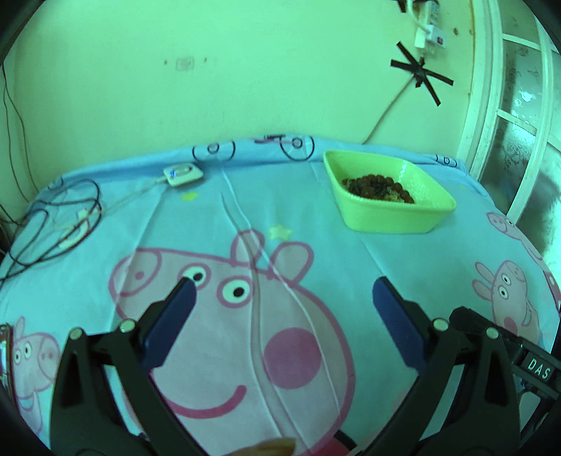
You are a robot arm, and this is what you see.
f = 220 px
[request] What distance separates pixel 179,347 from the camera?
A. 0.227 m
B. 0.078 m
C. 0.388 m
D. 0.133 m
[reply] D. 0.133 m
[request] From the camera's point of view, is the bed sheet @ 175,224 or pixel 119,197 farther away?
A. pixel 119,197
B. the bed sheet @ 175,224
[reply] A. pixel 119,197
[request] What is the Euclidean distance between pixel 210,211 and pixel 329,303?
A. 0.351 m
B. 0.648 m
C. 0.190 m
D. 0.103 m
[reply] C. 0.190 m
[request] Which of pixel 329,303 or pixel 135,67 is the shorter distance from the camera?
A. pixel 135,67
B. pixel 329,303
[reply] B. pixel 329,303
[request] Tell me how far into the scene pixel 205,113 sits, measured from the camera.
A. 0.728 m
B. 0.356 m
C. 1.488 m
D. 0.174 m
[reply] B. 0.356 m
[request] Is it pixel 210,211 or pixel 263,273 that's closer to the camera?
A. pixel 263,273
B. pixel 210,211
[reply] A. pixel 263,273
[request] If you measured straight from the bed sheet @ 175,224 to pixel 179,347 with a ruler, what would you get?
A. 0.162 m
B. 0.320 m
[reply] A. 0.162 m
